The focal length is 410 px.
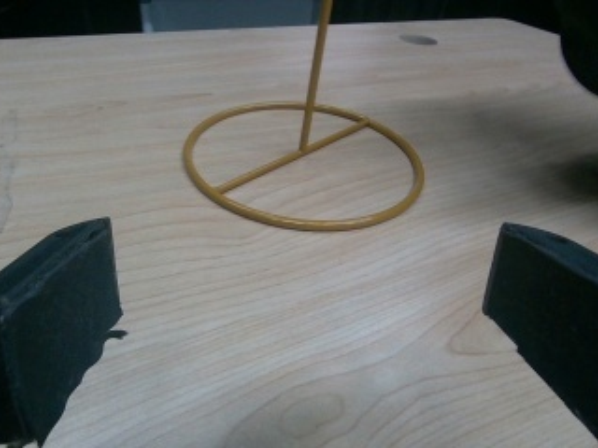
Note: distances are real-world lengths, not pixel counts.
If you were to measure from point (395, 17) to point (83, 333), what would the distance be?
8.988ft

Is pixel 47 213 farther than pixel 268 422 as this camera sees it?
Yes

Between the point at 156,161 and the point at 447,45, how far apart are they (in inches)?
17.46

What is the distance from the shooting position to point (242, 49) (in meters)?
0.454

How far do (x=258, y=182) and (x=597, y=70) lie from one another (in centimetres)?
21.4

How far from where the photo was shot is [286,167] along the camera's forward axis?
26.7 cm

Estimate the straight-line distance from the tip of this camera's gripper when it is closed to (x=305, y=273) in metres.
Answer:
0.082

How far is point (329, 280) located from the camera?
0.633 feet

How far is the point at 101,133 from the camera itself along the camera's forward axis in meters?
0.278

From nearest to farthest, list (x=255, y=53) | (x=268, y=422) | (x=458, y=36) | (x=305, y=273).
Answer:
(x=268, y=422) → (x=305, y=273) → (x=255, y=53) → (x=458, y=36)

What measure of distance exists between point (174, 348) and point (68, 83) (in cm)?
29.8

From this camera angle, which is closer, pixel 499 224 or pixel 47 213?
pixel 47 213

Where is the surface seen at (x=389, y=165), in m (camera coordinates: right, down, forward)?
(0.061, -0.040, 0.282)

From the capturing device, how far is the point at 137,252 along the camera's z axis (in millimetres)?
192

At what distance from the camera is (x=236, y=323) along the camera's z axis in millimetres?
167

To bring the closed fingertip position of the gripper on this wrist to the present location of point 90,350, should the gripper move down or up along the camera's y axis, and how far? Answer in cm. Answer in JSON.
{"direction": "down", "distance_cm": 1.8}

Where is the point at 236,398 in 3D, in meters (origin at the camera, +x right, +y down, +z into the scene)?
(-0.022, 0.062, 0.143)

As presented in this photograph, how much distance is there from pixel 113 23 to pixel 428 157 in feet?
5.125

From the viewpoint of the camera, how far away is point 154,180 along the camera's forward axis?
0.789 feet

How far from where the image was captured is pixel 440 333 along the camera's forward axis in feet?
0.581

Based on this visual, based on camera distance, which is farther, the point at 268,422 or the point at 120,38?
the point at 120,38

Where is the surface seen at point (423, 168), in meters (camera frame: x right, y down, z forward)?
(0.082, -0.037, 0.278)

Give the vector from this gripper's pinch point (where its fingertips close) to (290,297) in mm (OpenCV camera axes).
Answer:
(-4, 25, 68)

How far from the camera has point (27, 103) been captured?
30.2cm

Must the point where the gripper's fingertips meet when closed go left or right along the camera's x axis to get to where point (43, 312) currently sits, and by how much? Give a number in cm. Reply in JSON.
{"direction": "left", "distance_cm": 4.1}

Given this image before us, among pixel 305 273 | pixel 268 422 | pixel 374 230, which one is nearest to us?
pixel 268 422

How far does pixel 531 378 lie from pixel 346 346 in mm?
72
